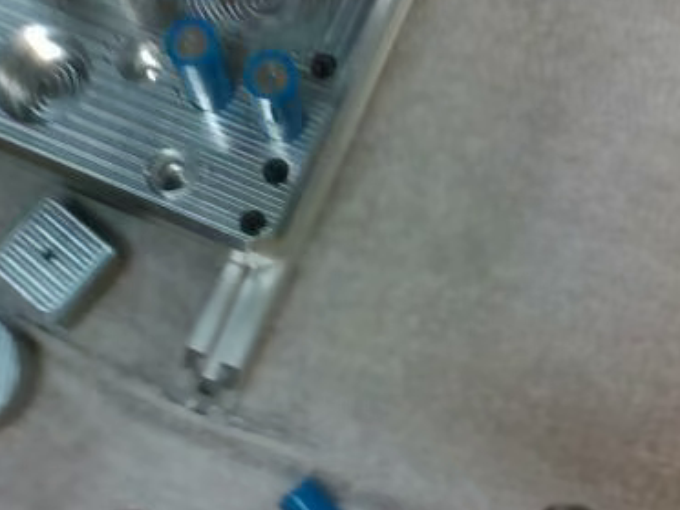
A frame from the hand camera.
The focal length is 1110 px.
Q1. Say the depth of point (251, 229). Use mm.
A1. 421 millimeters.

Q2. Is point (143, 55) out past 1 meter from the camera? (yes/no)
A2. No.

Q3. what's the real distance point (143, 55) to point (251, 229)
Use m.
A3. 0.083 meters.

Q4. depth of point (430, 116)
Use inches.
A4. 19.3 inches.

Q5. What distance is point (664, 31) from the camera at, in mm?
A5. 494 millimeters.

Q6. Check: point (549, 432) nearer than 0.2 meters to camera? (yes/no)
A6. No.

